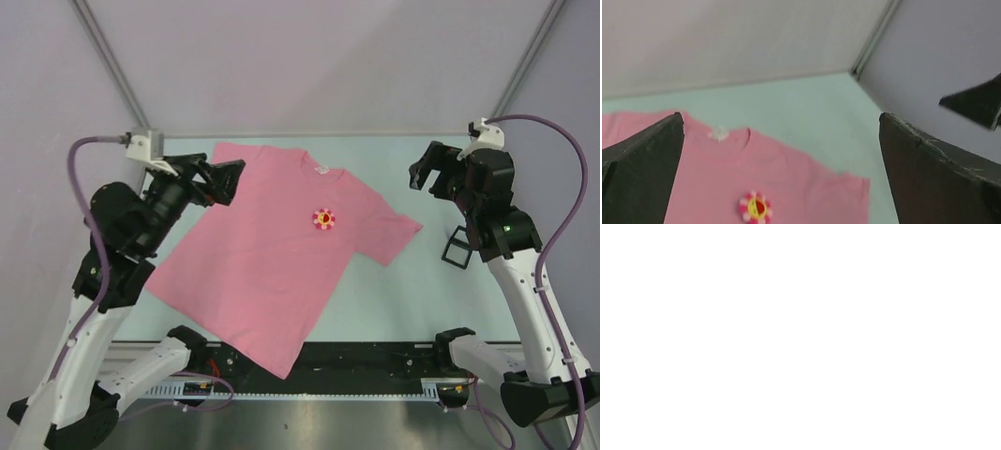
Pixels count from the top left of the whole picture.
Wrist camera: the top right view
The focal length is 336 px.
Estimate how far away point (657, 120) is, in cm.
74.5
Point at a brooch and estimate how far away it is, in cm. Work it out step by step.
Position in the image: (754, 208)
Opposite edges: (742, 197), (767, 222)
Size in the image = √((767 - 742)² + (222 - 197)²) = 35 px
True size ≈ 6.7 cm
Depth = focal length · true size / size in the image = 336 · 6.7 / 35 = 64.3 cm
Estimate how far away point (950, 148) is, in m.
0.102
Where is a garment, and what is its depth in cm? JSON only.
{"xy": [798, 181], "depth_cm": 73.9}
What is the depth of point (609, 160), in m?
0.091
